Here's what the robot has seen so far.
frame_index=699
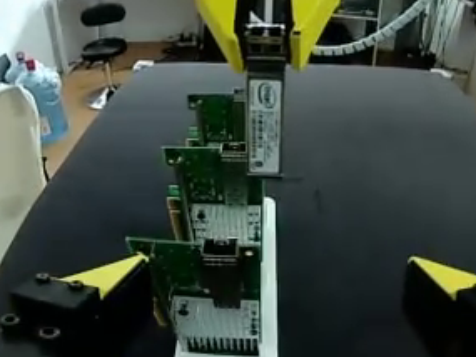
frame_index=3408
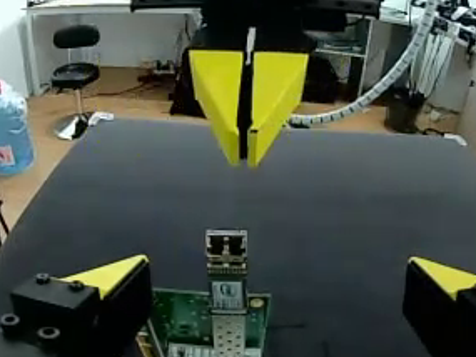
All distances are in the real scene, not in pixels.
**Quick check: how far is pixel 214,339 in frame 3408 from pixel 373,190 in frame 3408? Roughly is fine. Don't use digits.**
Thirty-six centimetres

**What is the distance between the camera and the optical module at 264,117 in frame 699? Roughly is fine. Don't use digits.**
Fourteen centimetres

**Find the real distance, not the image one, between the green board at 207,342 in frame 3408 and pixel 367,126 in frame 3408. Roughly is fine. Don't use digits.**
Two hundred thirty-four centimetres

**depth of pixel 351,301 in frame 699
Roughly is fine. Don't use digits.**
Twenty-nine centimetres

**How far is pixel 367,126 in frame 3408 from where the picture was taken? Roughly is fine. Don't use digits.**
Two hundred twenty-eight centimetres

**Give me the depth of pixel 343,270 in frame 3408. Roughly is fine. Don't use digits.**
Thirty-five centimetres

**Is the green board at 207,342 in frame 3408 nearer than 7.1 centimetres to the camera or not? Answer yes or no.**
No

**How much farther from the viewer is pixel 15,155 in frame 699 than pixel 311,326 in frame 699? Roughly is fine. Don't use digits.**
Sixty-nine centimetres

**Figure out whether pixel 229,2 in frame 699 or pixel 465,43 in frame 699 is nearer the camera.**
Pixel 229,2 in frame 699

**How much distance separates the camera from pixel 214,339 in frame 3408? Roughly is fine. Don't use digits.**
Sixteen centimetres

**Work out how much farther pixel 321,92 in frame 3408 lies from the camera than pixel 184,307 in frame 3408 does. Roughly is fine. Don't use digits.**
Two hundred thirty centimetres

